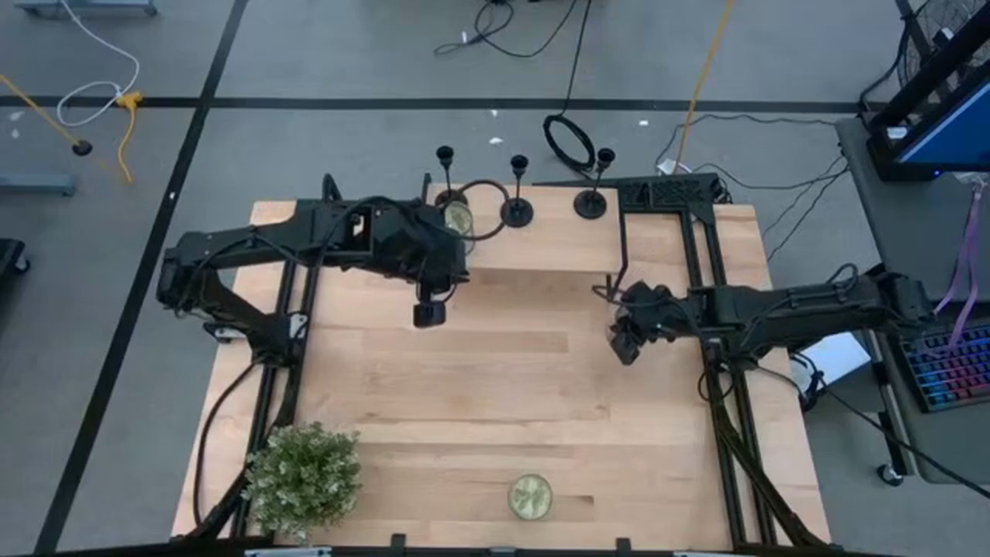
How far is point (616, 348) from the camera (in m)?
0.86
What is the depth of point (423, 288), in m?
0.73
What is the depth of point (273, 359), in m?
0.94
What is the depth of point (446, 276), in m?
0.74
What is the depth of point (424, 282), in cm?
73.3
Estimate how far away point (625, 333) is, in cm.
87.1
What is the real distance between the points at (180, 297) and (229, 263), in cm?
9.7
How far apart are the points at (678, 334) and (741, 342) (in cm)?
14.7
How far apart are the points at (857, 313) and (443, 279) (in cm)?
60.7
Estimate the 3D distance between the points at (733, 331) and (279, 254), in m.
0.67
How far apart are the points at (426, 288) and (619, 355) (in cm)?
36.8
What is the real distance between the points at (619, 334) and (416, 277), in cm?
38.1
